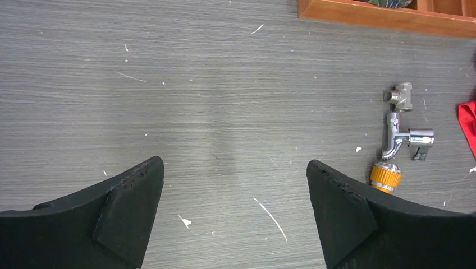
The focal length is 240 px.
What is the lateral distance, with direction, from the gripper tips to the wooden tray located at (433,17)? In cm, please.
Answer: 30.3 cm right
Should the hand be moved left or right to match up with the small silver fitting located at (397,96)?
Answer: right
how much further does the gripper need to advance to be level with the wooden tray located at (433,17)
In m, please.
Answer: ~0.295 m
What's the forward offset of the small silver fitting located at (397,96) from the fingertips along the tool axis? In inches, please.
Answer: ~8.2 in
